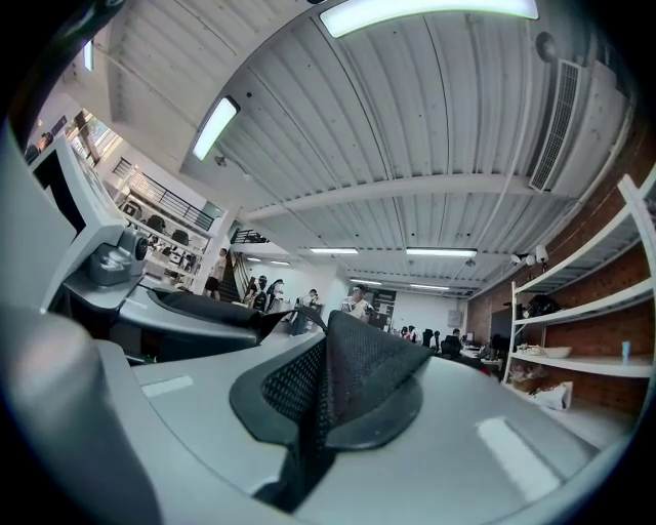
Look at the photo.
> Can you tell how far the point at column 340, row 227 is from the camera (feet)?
10.8 feet.
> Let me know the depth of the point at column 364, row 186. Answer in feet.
6.5 feet.
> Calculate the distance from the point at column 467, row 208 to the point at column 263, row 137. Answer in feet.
9.8 feet.
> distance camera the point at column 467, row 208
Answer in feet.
5.7 feet.
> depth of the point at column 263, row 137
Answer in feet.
5.3 feet.
